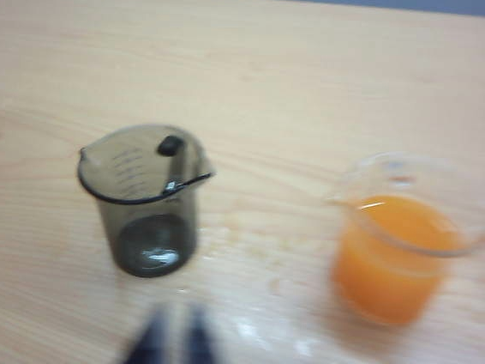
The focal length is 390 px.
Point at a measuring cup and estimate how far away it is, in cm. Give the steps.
Position in the image: (143, 171)
Edges: (125, 128), (184, 262)
Size in pixels = sqrt((184 - 125)**2 + (262 - 128)**2) = 146 px
Actual size ~ 7.8 cm
Distance = focal length * actual size / size in pixels = 390 * 7.8 / 146 = 20.8 cm
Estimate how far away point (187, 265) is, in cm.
21.2
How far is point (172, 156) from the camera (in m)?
0.214
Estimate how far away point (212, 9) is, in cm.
51.9
